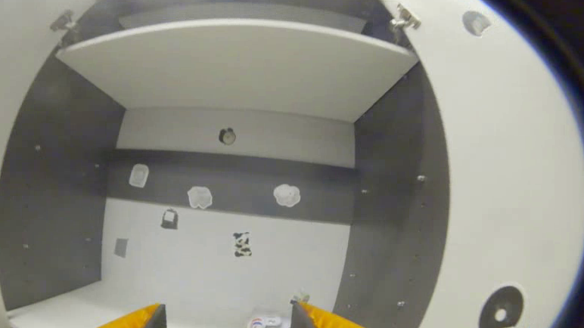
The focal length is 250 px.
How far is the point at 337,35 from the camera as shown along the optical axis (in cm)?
25.7

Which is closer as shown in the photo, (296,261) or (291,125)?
(296,261)

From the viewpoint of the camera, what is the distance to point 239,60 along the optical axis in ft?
1.053

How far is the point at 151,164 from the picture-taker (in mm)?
422

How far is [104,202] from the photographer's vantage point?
1.242 ft

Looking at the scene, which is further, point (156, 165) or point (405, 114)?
point (156, 165)

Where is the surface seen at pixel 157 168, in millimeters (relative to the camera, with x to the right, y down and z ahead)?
(-260, 2, 422)

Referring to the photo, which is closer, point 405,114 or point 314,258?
point 405,114

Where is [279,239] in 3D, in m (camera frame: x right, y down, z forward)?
(-0.020, 0.159, 0.434)

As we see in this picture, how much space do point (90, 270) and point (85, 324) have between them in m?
0.185

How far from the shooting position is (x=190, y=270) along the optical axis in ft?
1.265

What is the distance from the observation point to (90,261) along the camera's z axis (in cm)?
30.9

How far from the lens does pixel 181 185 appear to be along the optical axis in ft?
1.389

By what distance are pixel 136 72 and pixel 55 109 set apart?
0.490 ft

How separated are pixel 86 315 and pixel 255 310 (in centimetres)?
31.7

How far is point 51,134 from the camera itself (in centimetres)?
22.3

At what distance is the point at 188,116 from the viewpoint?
46.3 centimetres

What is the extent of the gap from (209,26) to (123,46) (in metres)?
0.128

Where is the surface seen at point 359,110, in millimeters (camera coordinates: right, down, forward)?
(136, -121, 456)

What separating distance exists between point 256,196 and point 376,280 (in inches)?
10.64

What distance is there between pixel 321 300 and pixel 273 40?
509mm
